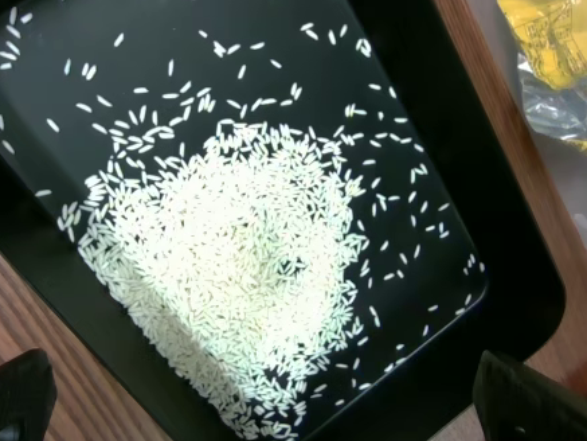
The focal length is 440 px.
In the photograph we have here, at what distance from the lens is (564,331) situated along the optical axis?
285 mm

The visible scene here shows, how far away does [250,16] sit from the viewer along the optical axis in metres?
0.191

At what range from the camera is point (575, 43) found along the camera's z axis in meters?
0.220

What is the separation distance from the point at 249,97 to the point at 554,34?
0.155 metres

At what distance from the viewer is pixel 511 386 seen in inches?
3.32

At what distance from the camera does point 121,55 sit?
0.179m

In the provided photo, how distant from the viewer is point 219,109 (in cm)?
19.4

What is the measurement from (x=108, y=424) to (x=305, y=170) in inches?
6.18

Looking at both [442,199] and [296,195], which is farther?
[442,199]

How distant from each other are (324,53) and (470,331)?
0.554 feet

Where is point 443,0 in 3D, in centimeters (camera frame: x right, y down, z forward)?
(7.5, -11.0, 22.0)

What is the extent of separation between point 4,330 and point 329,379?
6.32 inches

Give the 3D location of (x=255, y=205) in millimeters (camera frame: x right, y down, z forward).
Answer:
(-18, -7, 206)

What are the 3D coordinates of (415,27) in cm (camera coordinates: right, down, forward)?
(5.2, -8.2, 18.7)

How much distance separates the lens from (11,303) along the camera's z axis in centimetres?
18.5

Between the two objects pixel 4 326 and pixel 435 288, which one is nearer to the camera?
pixel 4 326

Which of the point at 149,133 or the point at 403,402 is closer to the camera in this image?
the point at 149,133

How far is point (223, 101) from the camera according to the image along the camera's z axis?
19.4 centimetres

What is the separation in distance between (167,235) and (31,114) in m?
0.075

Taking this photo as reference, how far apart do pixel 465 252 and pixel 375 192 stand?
0.220ft

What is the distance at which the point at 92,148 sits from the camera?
18.1cm
